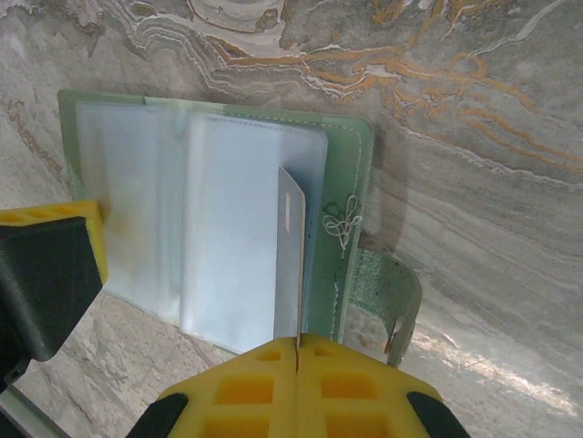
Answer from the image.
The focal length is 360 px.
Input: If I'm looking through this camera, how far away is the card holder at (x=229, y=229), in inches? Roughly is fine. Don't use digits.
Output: five inches
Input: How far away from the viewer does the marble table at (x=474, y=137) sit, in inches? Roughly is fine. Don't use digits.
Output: four inches
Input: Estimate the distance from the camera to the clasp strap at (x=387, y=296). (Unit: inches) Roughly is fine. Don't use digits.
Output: five inches
